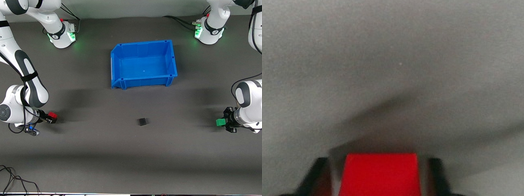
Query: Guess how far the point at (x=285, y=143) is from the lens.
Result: about 15.4 cm
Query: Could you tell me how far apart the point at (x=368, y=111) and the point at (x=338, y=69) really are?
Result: about 2.4 cm
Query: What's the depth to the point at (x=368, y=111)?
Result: about 14.8 cm
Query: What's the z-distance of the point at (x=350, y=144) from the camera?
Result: about 15.5 cm
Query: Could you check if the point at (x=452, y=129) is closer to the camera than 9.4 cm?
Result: no
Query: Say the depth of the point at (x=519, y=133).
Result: about 15.4 cm
